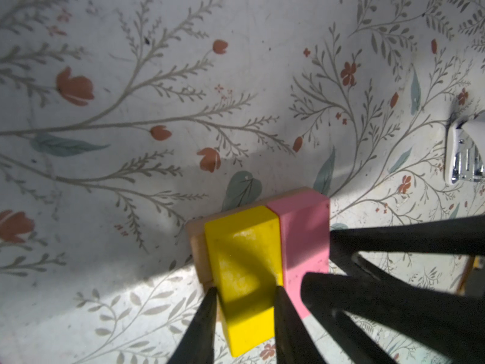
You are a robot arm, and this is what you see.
relative position of the yellow bar at 243,251 wrt fingertips in gripper coords
(a) 0 cm right / 3 cm up / 0 cm forward (b) 0 cm right / 3 cm down / 0 cm forward
Answer: a
From the wrist camera view, is the stapler at 463,157 on the gripper's left side?
(a) No (b) Yes
Answer: a
how far forward must the claw go to be level with the stapler at 463,157
(a) 10 cm (b) 17 cm
Answer: a
